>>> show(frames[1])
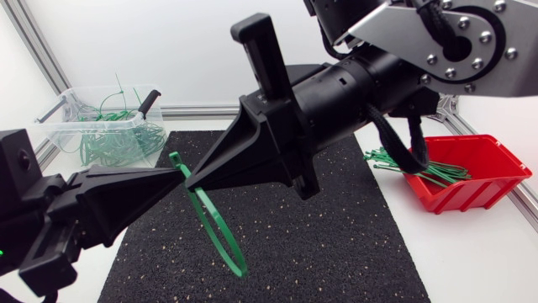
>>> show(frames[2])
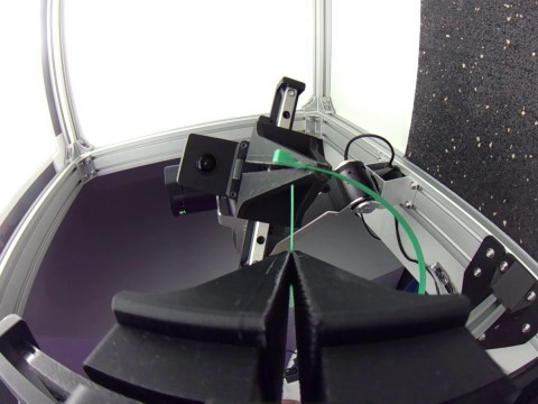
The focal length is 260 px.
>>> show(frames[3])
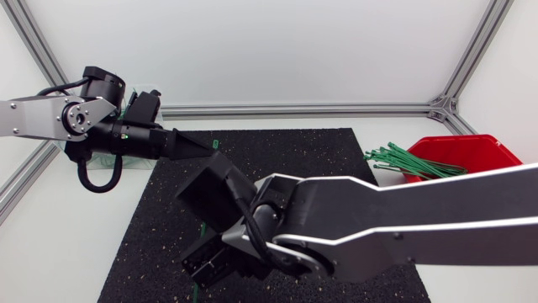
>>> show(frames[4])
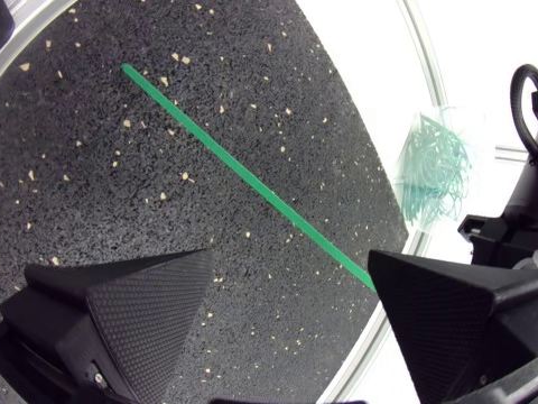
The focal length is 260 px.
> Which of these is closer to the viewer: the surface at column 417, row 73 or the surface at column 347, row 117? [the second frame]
The surface at column 417, row 73
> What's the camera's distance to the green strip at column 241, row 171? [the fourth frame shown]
Approx. 20.6 cm
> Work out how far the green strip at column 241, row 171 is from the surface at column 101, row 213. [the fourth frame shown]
Approx. 11.5 cm
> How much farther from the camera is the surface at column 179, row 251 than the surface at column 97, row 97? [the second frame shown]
Approx. 102.2 cm
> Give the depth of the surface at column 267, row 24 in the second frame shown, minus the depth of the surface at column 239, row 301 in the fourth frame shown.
34.2 cm
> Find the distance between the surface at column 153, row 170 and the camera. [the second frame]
Approx. 210.7 cm
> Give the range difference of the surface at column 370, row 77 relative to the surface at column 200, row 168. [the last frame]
Approx. 14.0 cm
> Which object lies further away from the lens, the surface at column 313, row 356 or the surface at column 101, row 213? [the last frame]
The surface at column 313, row 356
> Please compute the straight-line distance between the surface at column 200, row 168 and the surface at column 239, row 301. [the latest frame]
Approx. 12.7 cm
